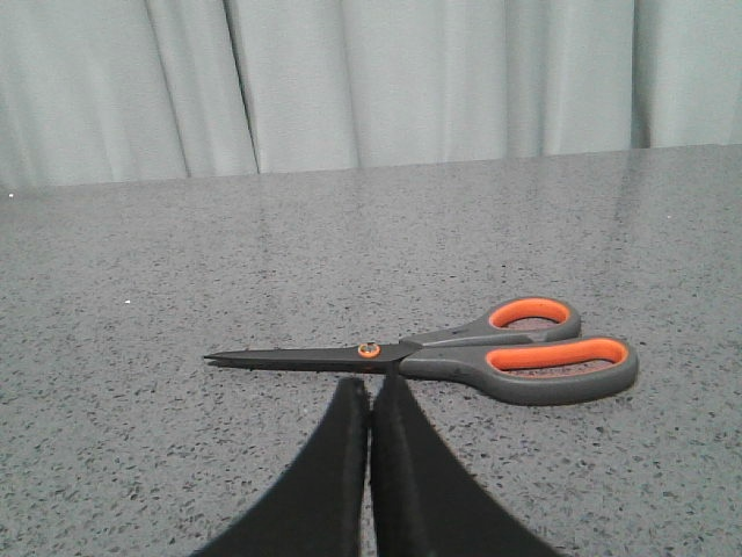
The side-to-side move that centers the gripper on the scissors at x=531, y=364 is 76 millimetres right.
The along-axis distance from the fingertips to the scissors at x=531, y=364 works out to 132 millimetres.
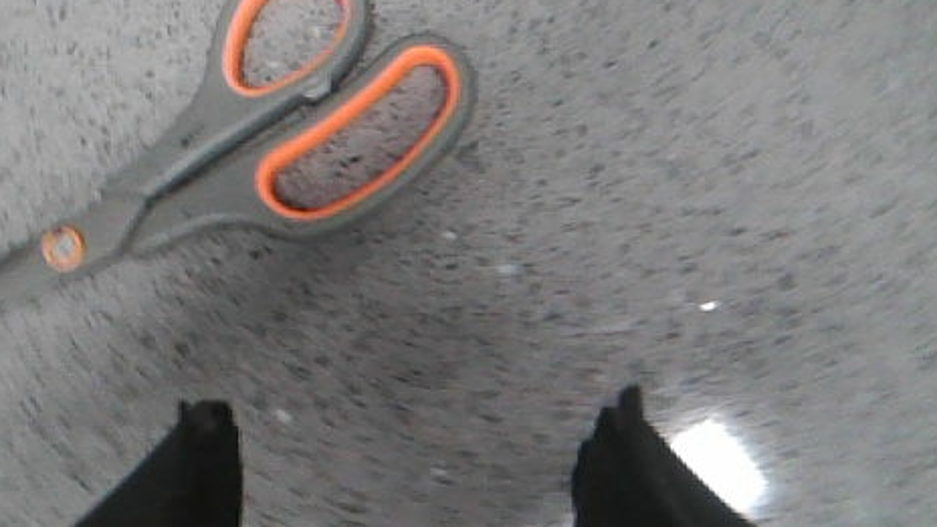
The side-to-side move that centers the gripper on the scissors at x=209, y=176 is 53 millimetres left.
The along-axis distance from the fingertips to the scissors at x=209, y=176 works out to 157 millimetres.
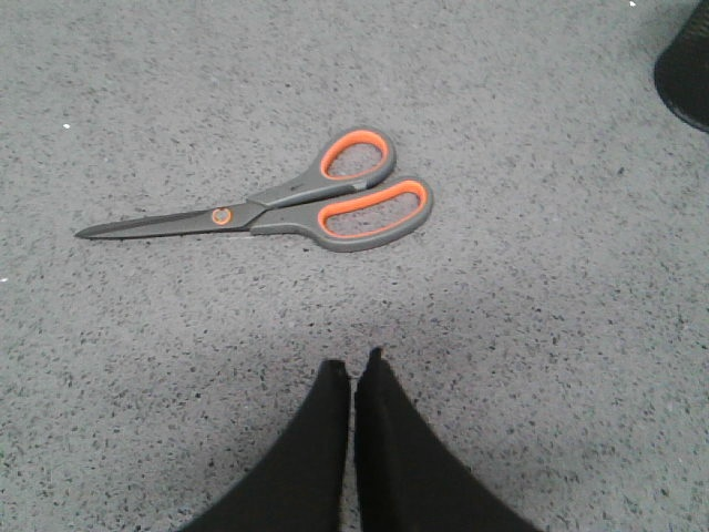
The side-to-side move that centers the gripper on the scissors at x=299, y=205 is 29 millimetres left.
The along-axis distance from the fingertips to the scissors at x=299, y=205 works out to 200 millimetres.
